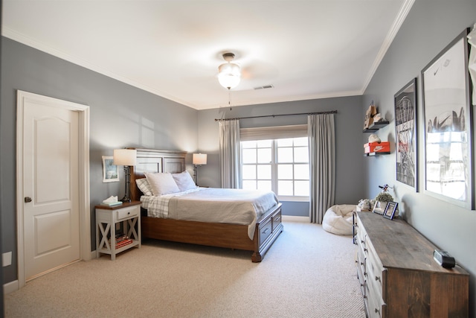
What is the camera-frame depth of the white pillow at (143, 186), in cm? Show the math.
Edges: (139, 178), (148, 196)
Physical span parallel to the image plane ≈ 31.1 cm
Apparent span = √((148 − 139)² + (196 − 178)²) = 20 px
Focal length ≈ 260 px
Depth = focal length × physical span / apparent span = 260 × 31.1 / 20 = 404.3 cm
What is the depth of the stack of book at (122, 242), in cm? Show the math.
Edges: (115, 247), (132, 240)
Physical span parallel to the image plane ≈ 26.7 cm
Apparent span = √((132 − 115)² + (247 − 240)²) = 18 px
Depth = focal length × physical span / apparent span = 260 × 26.7 / 18 = 385.7 cm
